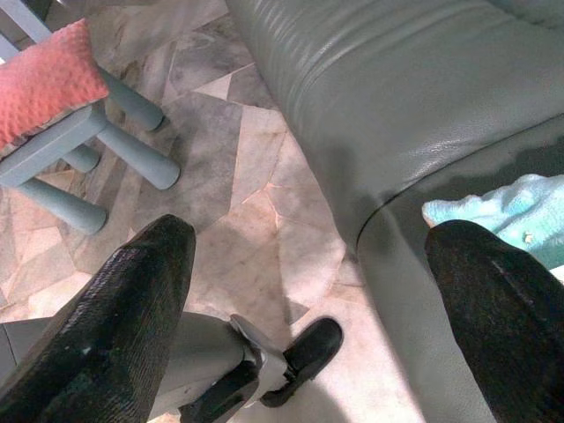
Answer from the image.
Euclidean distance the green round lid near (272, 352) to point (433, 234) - No green round lid in this image
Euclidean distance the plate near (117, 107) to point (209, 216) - Not in this picture
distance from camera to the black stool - Not found
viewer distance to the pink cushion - 0.744 metres
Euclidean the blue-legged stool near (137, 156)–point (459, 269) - 0.900 metres
